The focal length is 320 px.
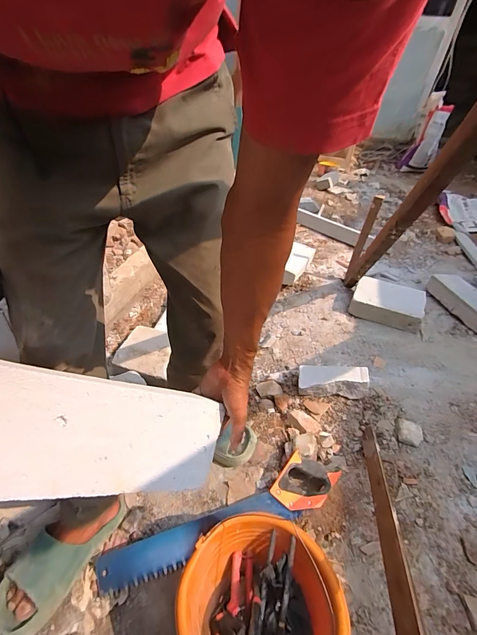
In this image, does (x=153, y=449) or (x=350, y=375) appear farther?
(x=350, y=375)

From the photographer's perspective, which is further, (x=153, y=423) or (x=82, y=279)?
(x=82, y=279)

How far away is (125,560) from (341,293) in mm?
1164

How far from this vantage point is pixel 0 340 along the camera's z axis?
2.460 feet

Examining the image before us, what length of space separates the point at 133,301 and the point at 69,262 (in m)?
0.90

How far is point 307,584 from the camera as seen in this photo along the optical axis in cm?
55.5

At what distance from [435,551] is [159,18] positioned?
936 millimetres

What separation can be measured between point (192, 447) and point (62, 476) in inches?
7.25

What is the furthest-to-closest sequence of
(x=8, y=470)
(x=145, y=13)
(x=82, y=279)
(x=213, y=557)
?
(x=213, y=557) > (x=82, y=279) > (x=8, y=470) > (x=145, y=13)

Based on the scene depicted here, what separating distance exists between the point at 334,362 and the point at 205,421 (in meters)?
0.69

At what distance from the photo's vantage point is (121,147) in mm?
419

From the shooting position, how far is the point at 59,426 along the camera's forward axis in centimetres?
35.3

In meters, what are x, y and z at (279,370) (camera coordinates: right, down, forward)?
(0.138, 0.184, 1.091)

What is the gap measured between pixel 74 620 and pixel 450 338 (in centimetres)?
132.8

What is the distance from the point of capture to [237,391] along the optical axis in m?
0.50

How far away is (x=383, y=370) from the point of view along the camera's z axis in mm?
1058

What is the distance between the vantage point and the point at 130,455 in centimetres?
41.3

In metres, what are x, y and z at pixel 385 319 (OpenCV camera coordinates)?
(0.541, 0.011, 1.212)

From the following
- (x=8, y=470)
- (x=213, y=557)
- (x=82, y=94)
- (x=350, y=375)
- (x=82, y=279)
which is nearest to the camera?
(x=8, y=470)

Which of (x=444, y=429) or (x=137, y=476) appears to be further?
(x=444, y=429)

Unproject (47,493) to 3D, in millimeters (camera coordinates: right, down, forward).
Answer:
(-211, 196, 344)

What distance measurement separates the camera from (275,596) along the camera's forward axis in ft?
1.78

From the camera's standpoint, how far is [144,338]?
3.834ft
